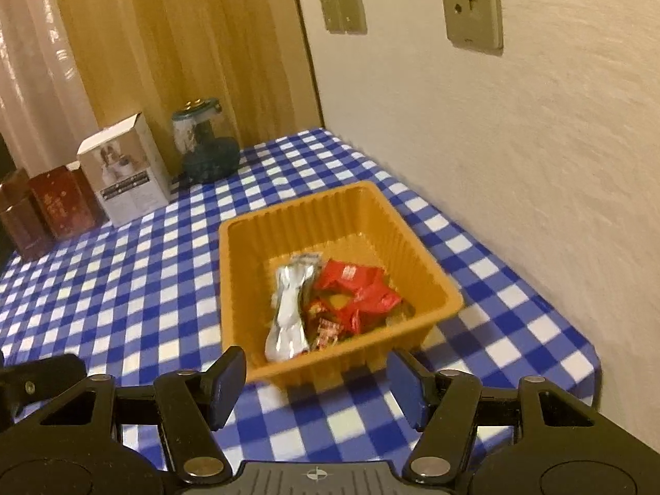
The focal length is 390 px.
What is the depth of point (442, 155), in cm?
48.1
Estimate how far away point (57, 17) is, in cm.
108.3
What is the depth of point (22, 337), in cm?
49.9
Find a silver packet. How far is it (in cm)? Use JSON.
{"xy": [287, 339], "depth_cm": 37.8}
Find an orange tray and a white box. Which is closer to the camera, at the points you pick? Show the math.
Orange tray: at (350, 223), depth ≈ 52.6 cm
White box: at (123, 164), depth ≈ 66.5 cm
Compare the depths: 52.6 < 66.5
Closer: orange tray
